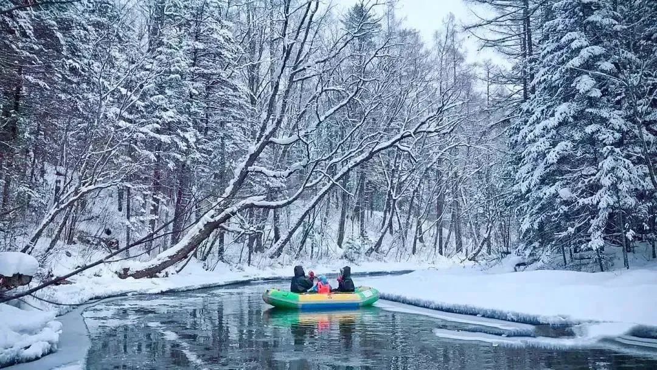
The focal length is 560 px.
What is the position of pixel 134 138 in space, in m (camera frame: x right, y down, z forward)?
(-8.76, -2.10, 25.12)

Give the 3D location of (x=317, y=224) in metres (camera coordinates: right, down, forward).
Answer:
(-0.74, 2.71, 38.50)

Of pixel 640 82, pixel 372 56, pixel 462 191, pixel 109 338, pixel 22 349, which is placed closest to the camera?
pixel 22 349

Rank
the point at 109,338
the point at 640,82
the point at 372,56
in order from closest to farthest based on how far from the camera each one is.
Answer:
1. the point at 109,338
2. the point at 640,82
3. the point at 372,56

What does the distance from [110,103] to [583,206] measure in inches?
825

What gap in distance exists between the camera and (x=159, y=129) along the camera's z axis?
86.2ft

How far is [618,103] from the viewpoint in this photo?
714 inches

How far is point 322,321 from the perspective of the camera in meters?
14.2

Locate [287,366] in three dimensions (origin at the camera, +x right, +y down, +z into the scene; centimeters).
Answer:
(-65, 288, 883)

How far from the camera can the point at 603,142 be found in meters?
16.6

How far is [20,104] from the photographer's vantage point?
17375 millimetres

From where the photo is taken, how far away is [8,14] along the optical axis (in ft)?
51.9

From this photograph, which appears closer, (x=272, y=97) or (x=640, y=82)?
(x=640, y=82)

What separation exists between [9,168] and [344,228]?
2461 cm

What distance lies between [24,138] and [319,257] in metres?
20.3

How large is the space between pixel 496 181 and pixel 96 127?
17.6 metres

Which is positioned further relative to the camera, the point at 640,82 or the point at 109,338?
the point at 640,82

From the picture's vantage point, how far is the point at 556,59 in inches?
697

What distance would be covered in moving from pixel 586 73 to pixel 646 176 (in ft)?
11.8

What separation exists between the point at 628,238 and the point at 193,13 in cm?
2155

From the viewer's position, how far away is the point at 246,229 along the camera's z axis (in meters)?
24.0

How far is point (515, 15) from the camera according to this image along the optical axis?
22406 mm
